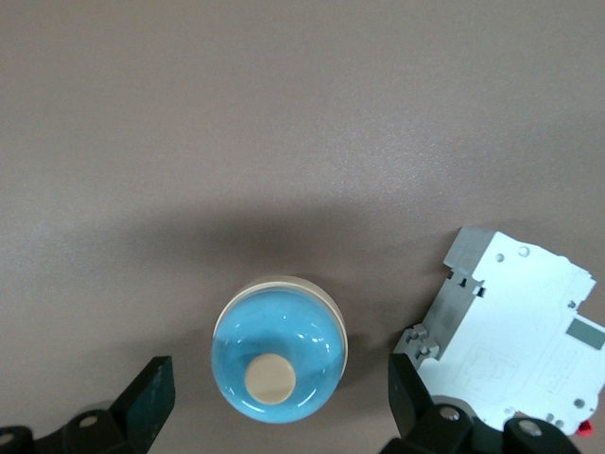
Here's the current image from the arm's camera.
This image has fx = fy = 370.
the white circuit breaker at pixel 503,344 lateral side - right
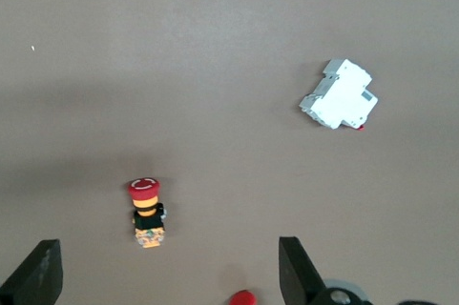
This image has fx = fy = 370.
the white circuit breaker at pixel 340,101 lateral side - right
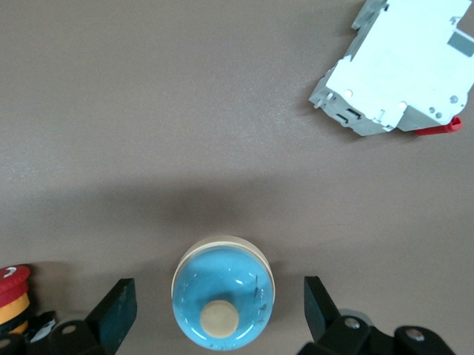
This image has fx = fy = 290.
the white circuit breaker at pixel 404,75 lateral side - right
